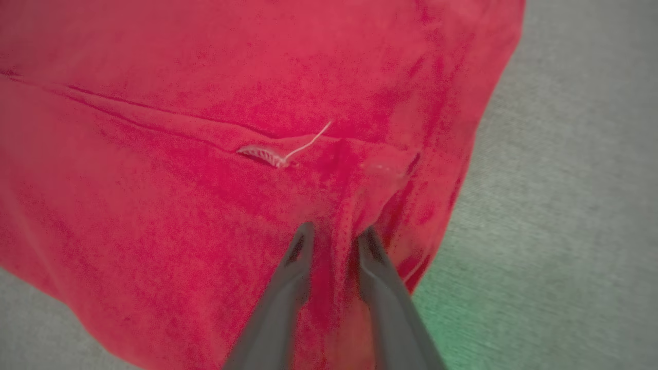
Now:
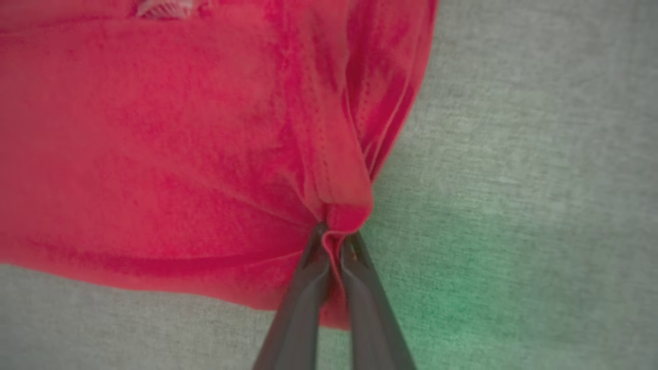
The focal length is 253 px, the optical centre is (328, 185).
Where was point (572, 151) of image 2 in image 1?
[544, 333]
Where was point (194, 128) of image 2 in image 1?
[252, 244]
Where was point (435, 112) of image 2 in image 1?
[443, 278]
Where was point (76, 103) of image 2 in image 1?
[157, 195]
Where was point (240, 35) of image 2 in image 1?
[310, 188]
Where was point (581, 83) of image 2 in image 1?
[554, 280]
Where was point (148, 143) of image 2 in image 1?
[208, 245]
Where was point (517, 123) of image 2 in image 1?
[504, 302]
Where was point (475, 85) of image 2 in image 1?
[475, 264]
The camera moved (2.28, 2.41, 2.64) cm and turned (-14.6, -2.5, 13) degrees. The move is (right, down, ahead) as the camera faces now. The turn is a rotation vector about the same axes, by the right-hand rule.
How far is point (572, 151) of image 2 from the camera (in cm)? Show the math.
In image 1: (544, 333)
Lens distortion: too large to triangulate
Estimated depth ~ 8.0 cm
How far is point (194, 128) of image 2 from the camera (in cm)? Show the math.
In image 1: (252, 244)
Lens distortion: small
Without the rotation = (252, 244) rotated by (14.6, 2.5, -13) degrees = (274, 192)
Parallax in x = 274 - 194 = 80 px
Pixels from centre = 274 - 328 = -54 px
Depth = (focal length * move right - pixels from centre * move ahead) / parallax = (253 * 2.28 - (-54) * 2.64) / 80 = (576.84 - (-142.56)) / 80 = 719.4 / 80 = 9.0 cm
